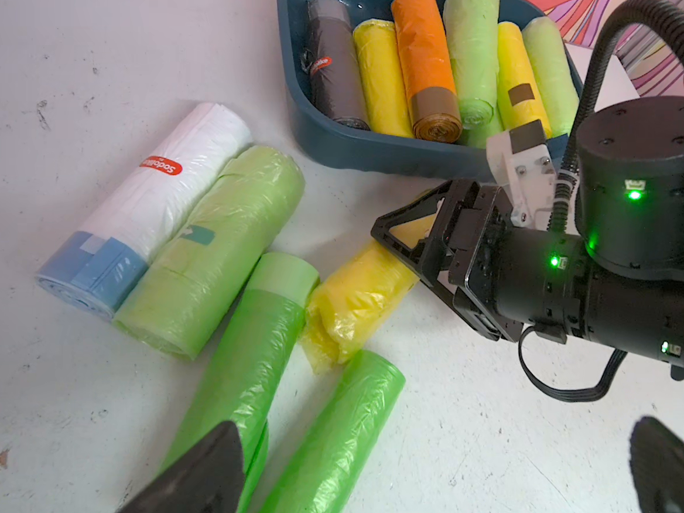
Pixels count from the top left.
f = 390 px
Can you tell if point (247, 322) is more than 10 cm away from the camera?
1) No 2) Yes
2)
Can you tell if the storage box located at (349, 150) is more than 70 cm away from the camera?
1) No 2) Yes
1)
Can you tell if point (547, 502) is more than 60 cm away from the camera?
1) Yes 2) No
2)
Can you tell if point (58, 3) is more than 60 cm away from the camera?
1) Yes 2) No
2)
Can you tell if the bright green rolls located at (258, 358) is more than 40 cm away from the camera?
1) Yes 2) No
2)
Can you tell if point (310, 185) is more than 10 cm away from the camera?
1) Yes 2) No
1)
